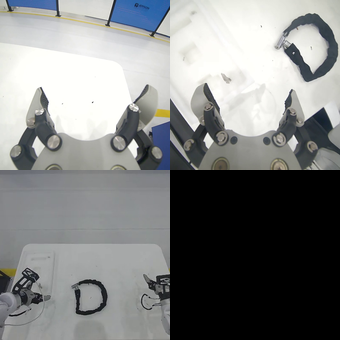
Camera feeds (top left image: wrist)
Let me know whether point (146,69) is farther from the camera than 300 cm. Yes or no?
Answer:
No.
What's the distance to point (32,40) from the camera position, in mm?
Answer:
The depth is 1569 mm.
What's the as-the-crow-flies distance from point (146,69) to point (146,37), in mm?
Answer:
Best guess: 1627 mm.
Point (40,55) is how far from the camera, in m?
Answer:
0.381 m from the camera.
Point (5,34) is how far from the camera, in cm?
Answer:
The camera is 162.2 cm from point (5,34).
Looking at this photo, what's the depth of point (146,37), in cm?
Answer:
About 237.9 cm from the camera.
